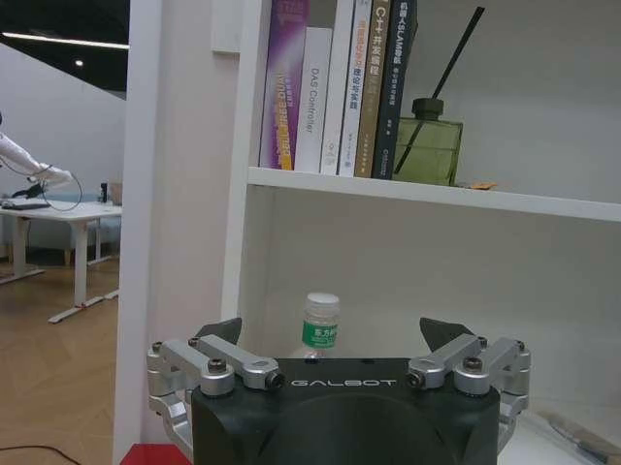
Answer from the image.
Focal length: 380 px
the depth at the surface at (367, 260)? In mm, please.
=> Estimated at 656 millimeters.
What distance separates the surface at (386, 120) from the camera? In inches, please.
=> Depth: 17.4 inches.
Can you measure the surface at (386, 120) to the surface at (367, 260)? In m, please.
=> The distance is about 0.276 meters.
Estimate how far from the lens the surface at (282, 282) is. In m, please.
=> 0.664 meters.
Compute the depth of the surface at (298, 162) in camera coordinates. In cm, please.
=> 45.7 centimeters from the camera.
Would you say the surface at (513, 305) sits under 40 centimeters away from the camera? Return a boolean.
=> False
